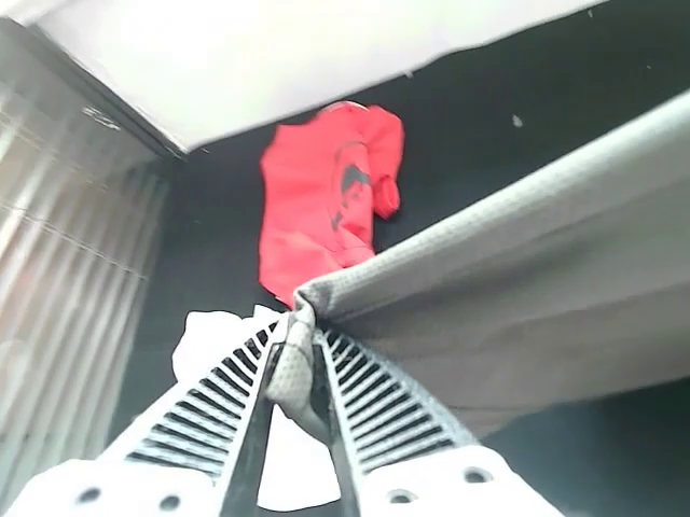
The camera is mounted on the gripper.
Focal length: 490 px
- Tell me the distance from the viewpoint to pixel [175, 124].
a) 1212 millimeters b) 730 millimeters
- b
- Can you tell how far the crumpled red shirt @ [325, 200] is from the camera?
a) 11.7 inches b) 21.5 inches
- b
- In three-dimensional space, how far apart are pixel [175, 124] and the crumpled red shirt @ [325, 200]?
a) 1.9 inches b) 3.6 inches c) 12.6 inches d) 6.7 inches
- c
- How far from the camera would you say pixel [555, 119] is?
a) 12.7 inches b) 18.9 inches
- b
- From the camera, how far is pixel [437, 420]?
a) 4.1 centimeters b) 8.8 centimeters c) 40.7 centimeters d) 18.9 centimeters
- b
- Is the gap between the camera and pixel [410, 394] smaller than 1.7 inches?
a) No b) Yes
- a
